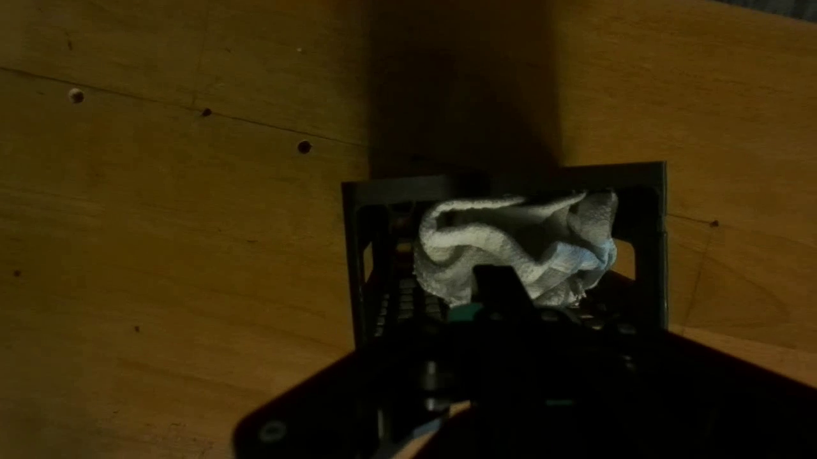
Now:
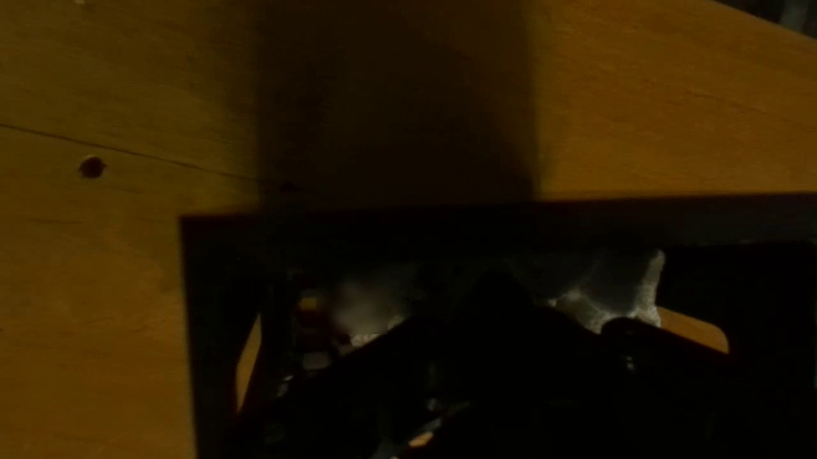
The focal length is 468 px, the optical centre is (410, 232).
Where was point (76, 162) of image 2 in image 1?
[295, 144]
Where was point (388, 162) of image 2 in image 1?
[481, 140]
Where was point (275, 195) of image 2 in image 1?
[407, 162]
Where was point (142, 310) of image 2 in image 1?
[329, 232]
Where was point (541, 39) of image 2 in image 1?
[593, 49]
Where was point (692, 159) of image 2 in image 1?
[720, 132]
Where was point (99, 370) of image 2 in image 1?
[305, 267]
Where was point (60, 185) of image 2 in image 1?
[287, 157]
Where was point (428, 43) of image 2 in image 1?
[509, 58]
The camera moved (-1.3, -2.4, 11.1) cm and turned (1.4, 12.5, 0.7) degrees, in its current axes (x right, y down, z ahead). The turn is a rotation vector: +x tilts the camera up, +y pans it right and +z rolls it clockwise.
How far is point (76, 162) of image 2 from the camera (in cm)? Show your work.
Same point in image 1: (295, 144)
Lens distortion: small
Without the rotation = (295, 144) rotated by (-1.4, -12.5, -0.7) degrees = (178, 151)
Shift in x = 178 − 76 = 102 px
Pixels from centre = 178 − 410 = -232 px
Depth = (focal length × move right − pixels from centre × move ahead) ÷ shift = (468 × (-1.3) − (-232) × 11.1) ÷ 102 = (-608.4 − (-2575.2)) ÷ 102 = 1966.8 ÷ 102 = 19.3 cm
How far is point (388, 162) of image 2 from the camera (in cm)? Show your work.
Same point in image 1: (481, 140)
Lens distortion: small
Without the rotation = (481, 140) rotated by (-1.4, -12.5, -0.7) degrees = (377, 152)
Shift in x = 377 − 388 = -11 px
Pixels from centre = 377 − 410 = -33 px
Depth = (focal length × move right − pixels from centre × move ahead) ÷ shift = (468 × (-1.3) − (-33) × 11.1) ÷ (-11) = (-608.4 − (-366.3)) ÷ (-11) = -242.1 ÷ (-11) = 22.0 cm
